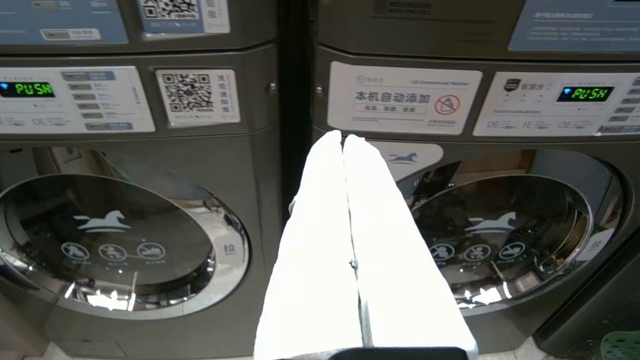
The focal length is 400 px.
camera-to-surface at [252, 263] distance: 33 inches.
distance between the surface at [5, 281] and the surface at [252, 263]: 21 inches.
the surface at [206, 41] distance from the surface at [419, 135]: 12 inches.
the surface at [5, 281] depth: 33 inches.
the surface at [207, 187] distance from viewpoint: 26 inches.
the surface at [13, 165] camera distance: 24 inches.
